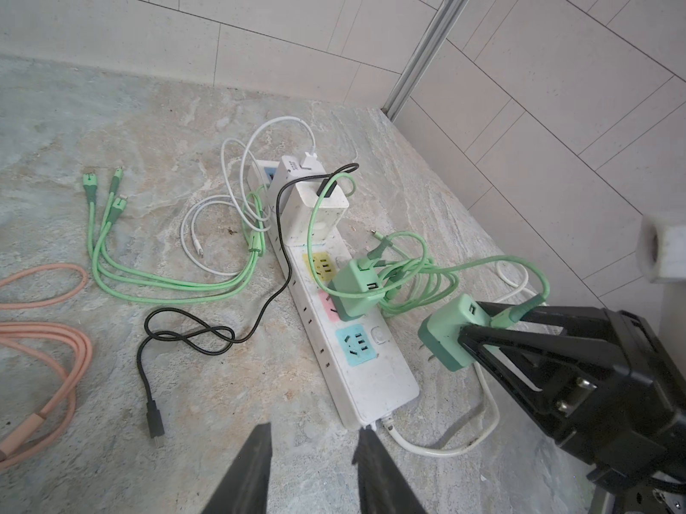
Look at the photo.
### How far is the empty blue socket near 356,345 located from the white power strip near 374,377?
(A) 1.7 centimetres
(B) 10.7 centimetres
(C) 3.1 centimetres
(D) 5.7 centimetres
(C) 3.1 centimetres

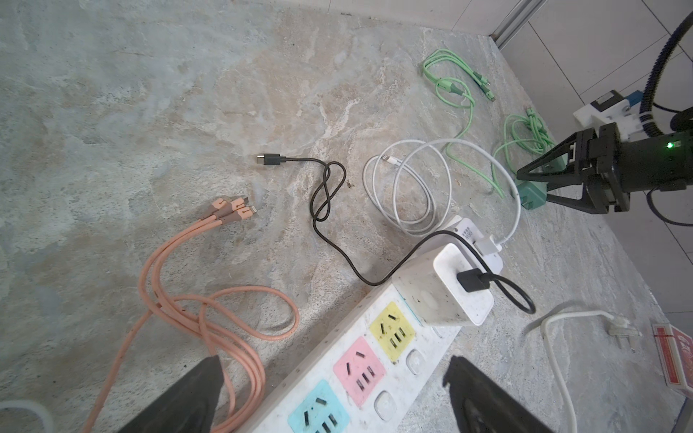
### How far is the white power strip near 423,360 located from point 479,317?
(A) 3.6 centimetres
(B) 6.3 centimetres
(B) 6.3 centimetres

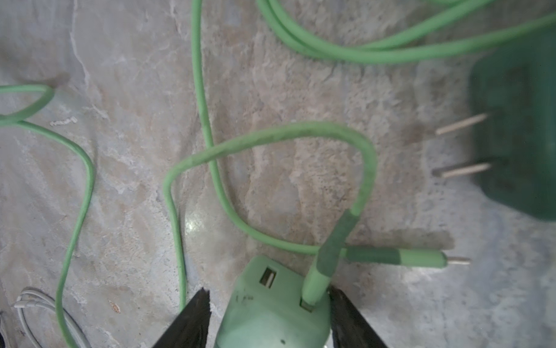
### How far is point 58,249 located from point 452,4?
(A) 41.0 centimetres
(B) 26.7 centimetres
(B) 26.7 centimetres

